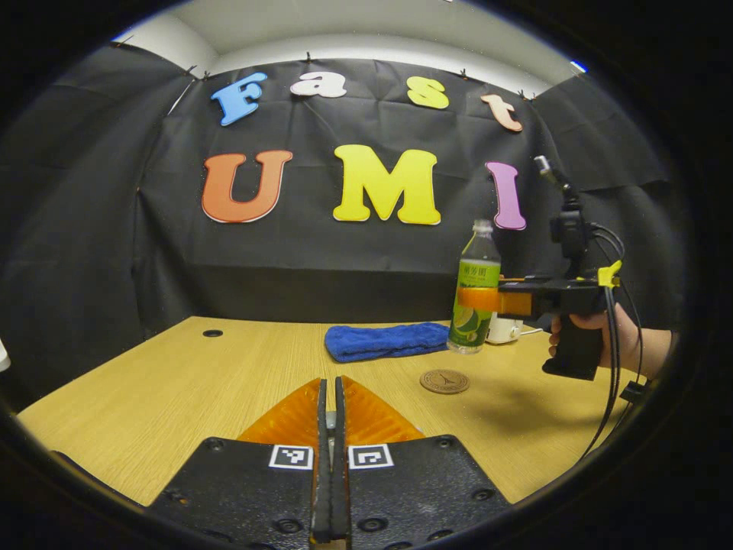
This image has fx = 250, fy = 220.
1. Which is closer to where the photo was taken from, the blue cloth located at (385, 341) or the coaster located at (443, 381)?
the coaster
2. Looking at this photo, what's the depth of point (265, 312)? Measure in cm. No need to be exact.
65 cm
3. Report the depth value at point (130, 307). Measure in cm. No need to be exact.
52 cm
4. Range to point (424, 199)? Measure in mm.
706 mm
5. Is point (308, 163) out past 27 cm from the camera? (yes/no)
yes
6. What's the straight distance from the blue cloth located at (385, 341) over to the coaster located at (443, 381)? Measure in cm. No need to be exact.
15 cm
